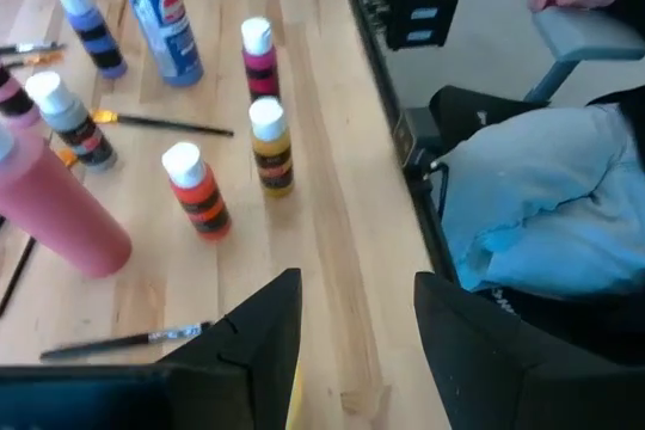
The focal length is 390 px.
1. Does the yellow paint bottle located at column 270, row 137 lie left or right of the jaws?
left
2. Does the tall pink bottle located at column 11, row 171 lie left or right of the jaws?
left
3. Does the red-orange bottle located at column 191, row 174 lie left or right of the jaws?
left
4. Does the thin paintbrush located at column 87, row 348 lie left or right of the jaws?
left
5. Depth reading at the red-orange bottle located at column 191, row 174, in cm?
27.6 centimetres
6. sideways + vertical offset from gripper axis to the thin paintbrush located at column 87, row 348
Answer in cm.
19.6 centimetres left and 14.3 centimetres down
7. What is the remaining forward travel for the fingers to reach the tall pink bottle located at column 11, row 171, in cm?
12.1 centimetres
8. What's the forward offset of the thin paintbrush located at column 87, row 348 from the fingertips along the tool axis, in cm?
15.1 centimetres
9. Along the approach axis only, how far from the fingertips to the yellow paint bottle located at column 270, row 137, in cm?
21.2 centimetres
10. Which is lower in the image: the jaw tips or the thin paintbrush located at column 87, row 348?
the thin paintbrush located at column 87, row 348
